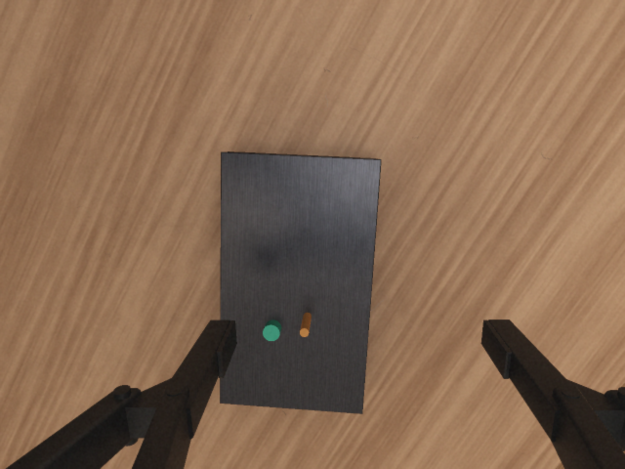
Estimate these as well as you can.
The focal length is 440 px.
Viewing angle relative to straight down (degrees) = 11
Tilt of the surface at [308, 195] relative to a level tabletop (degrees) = 0
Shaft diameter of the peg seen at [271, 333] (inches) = 0.3
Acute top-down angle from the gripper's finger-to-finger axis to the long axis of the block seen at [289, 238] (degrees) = 86
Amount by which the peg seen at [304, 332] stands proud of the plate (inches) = 0.8
